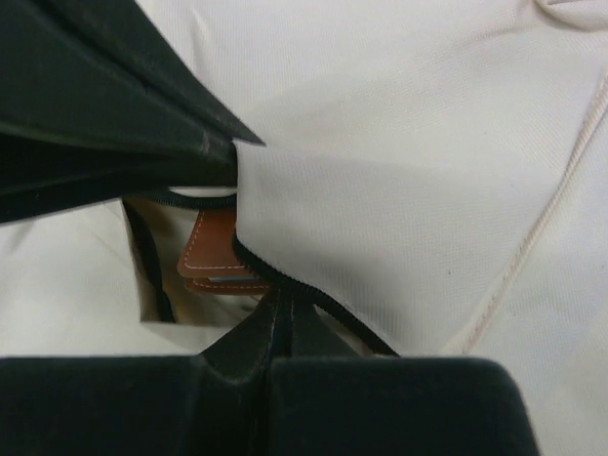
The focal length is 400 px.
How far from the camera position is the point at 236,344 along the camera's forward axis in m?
0.087

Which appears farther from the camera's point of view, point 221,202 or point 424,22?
point 424,22

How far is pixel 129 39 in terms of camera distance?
0.076m

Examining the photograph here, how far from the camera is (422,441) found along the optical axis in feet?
0.097

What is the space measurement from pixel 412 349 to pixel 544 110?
0.108 metres

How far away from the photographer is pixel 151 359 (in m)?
0.034

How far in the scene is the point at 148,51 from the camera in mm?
81

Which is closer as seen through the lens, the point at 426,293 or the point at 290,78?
the point at 426,293

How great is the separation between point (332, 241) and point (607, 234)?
0.102 meters

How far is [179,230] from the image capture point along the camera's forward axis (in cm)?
18.7

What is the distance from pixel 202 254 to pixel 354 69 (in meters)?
0.113

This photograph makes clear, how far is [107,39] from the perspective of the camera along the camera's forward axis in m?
0.071

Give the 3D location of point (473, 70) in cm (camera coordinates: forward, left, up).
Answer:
(17.2, -7.2, 6.7)

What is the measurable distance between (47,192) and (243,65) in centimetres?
14.2

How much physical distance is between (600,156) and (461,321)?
81mm

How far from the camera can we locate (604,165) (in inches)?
5.71

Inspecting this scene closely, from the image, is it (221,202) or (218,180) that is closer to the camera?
(218,180)

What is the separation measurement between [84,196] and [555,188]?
0.508 ft

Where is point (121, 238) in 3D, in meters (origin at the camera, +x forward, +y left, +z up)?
(0.203, 0.092, -0.005)

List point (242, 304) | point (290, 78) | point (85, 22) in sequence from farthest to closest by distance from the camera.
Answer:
point (290, 78) > point (242, 304) > point (85, 22)

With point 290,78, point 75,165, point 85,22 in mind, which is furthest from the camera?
point 290,78

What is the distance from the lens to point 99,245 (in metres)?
0.210

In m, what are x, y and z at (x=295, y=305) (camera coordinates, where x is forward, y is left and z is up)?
(0.114, 0.002, -0.022)
